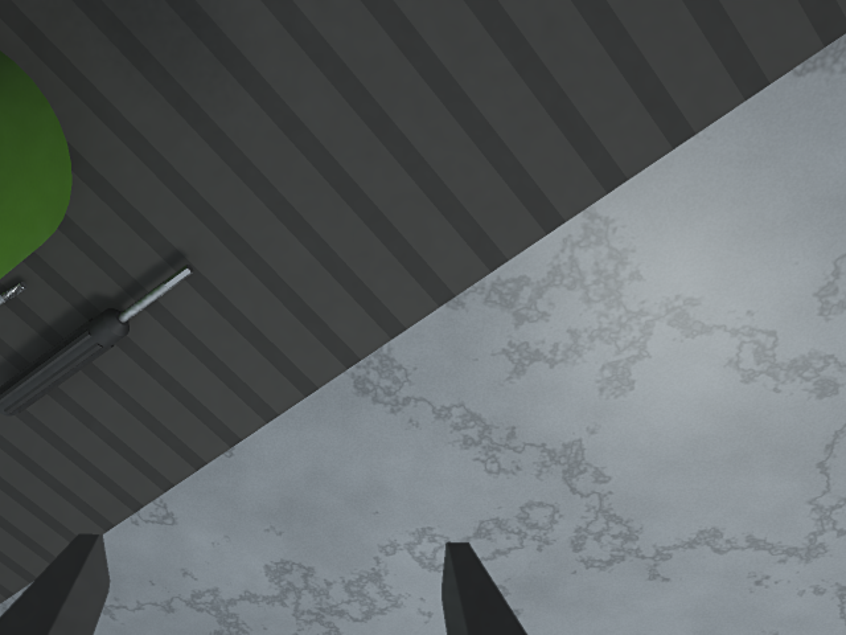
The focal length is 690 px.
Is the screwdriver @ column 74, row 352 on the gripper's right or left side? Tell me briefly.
Confirmed: left.
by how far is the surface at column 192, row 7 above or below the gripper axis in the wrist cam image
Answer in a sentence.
Shift 8.6 cm up to line up.
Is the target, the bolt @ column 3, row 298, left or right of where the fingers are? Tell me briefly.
The bolt @ column 3, row 298? left.
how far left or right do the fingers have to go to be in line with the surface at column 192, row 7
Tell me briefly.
Probably 2.8 cm to the left.
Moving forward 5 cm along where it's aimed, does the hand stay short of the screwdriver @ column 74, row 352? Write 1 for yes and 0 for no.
1
